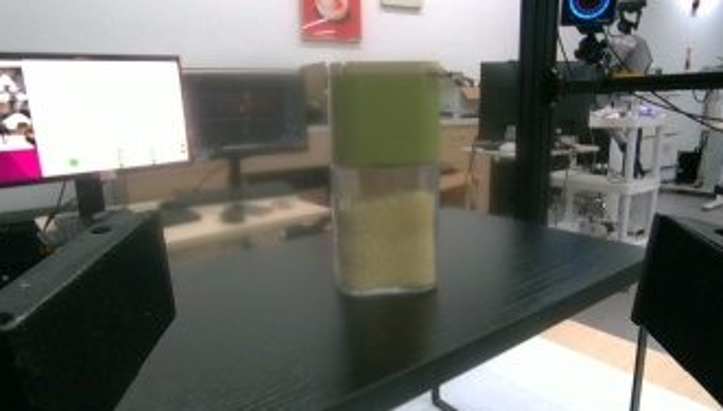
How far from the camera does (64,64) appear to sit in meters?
1.34

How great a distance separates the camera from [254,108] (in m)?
1.76

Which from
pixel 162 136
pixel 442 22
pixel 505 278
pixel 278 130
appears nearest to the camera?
pixel 505 278

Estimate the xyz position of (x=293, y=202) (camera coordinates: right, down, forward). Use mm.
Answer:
(-234, -11, 1641)

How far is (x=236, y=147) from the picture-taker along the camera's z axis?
1.74 metres

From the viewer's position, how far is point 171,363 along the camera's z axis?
0.666 ft

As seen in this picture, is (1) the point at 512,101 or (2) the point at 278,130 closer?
(2) the point at 278,130

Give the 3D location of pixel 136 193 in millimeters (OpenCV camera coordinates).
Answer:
(-1059, -56, 2215)

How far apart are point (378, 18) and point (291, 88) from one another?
185.7cm

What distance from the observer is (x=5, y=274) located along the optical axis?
2.25 metres

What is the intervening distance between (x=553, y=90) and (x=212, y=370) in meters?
1.38

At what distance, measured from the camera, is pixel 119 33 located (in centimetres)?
261.8

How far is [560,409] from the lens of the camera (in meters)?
0.50

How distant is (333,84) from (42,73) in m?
1.41

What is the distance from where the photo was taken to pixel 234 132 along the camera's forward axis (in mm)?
1730

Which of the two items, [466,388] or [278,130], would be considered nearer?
[466,388]

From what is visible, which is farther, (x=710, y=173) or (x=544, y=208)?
(x=710, y=173)

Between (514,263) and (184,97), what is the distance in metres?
1.46

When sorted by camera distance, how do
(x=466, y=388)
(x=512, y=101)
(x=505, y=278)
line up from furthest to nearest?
(x=512, y=101), (x=466, y=388), (x=505, y=278)

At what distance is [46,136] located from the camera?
52.31 inches

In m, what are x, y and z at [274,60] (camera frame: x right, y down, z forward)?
(-0.575, -0.956, 3.125)

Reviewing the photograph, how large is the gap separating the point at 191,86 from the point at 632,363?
4.929 ft

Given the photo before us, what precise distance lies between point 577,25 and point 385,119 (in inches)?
44.65
